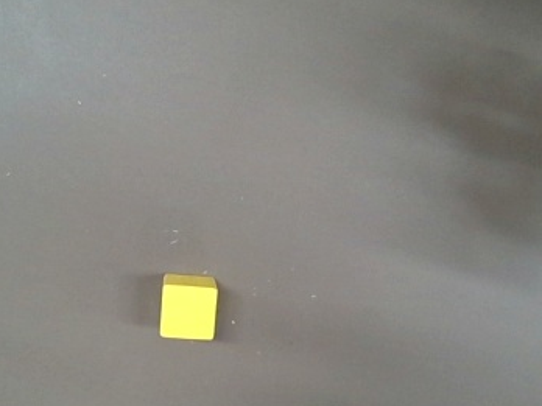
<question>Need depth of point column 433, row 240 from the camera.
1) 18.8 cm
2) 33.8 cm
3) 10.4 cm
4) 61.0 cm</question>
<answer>4</answer>
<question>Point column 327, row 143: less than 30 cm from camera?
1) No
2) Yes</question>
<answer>1</answer>
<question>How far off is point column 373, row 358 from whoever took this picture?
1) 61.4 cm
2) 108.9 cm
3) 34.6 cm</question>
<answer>1</answer>
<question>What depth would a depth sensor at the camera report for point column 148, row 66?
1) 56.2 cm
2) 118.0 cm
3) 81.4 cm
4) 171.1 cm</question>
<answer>1</answer>
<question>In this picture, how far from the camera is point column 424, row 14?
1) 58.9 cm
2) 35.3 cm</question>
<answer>1</answer>
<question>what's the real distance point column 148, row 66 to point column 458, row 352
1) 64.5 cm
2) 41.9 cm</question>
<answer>2</answer>
